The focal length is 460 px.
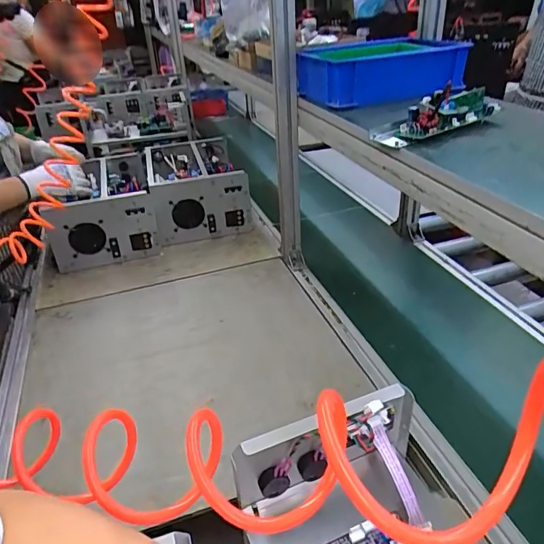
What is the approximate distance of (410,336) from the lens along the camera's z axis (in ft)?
2.92

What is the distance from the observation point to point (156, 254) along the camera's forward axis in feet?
4.10

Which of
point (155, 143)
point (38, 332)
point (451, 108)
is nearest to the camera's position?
point (451, 108)

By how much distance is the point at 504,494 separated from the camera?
21.9cm

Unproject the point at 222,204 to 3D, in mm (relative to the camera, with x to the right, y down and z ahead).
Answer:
(-135, -185, 1262)

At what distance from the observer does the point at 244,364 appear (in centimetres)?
90.0

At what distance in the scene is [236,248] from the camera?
1.26 meters

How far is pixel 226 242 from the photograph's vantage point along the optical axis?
1.29 metres

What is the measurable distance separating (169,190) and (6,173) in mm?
400

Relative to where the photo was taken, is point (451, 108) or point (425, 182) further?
point (451, 108)

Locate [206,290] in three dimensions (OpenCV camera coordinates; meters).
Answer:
(-0.157, 0.044, 1.094)

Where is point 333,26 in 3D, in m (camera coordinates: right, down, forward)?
(0.259, -1.034, 1.933)

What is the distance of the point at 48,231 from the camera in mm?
1127

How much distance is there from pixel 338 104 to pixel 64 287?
774 mm

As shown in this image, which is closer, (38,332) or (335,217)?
(38,332)

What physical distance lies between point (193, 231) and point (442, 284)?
0.66m

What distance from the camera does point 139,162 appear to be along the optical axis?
1.48m

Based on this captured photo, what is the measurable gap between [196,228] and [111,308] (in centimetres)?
33.3

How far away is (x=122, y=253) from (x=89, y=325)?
0.27 meters

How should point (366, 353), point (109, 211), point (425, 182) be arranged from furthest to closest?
point (109, 211) > point (366, 353) > point (425, 182)

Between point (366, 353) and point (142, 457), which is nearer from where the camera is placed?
point (142, 457)

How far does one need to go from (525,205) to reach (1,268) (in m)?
1.18

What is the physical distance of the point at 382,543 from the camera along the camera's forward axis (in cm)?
39.6
